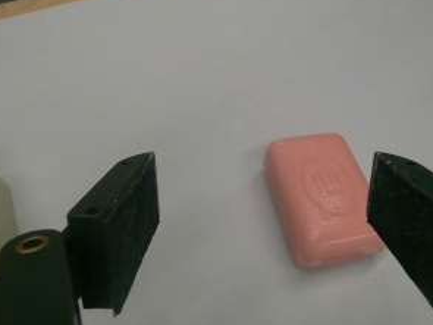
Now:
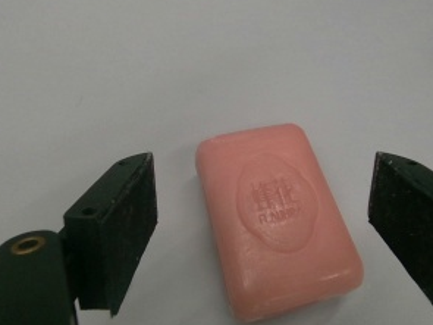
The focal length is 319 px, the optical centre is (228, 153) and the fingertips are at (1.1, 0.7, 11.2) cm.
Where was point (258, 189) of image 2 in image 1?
[315, 175]
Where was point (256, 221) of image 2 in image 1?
[315, 195]
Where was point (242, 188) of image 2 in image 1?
[304, 174]
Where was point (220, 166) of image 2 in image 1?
[287, 159]
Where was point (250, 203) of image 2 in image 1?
[310, 184]
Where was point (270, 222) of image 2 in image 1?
[326, 196]
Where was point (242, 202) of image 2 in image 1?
[305, 183]
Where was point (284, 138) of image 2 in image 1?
[330, 142]
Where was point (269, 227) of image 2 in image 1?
[325, 199]
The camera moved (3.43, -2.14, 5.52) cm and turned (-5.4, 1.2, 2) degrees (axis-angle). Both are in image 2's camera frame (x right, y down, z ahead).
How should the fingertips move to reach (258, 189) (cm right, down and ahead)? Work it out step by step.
In image 1: (315, 175)
Lens distortion: small
With the camera's turn undone = (315, 175) rotated by (5.4, -1.2, -2) degrees = (308, 142)
Parallax in x = 308 - 258 = 50 px
Pixels from centre = 308 - 228 = 80 px
Depth = (focal length * move right - pixels from centre * move ahead) / parallax = (319 * 3.43 - 80 * 5.52) / 50 = (1094.17 - 441.6) / 50 = 652.57 / 50 = 13.1 cm
Right of the camera = (x - centre x) * depth / focal length = (258 - 228) * 13.1 / 319 = 1.2 cm
Down from the camera = (y - centre y) * depth / focal length = (189 - 153) * 13.1 / 319 = 1.5 cm
Offset = (right, down, depth) - fingertips = (1.2, 1.5, 13.1) - (1.1, 0.7, 11.2) = (0.1, 0.8, 1.9) cm
Between the fingers? maybe
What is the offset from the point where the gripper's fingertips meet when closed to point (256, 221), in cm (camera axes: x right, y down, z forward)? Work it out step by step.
In image 1: (315, 195)
Lens distortion: small
With the camera's turn undone = (315, 195) rotated by (5.4, -1.2, -2) degrees = (308, 162)
Parallax in y = 162 - 221 = -59 px
Pixels from centre = 162 - 153 = 9 px
Depth = (focal length * move down - pixels from centre * move ahead) / parallax = (319 * (-2.14) - 9 * 5.52) / (-59) = (-682.66 - 49.68) / (-59) = -732.34 / (-59) = 12.4 cm
Right of the camera = (x - centre x) * depth / focal length = (256 - 228) * 12.4 / 319 = 1.1 cm
Down from the camera = (y - centre y) * depth / focal length = (221 - 153) * 12.4 / 319 = 2.6 cm
Offset = (right, down, depth) - fingertips = (1.1, 2.6, 12.4) - (1.1, 0.7, 11.2) = (0.0, 1.9, 1.2) cm
Between the fingers? no
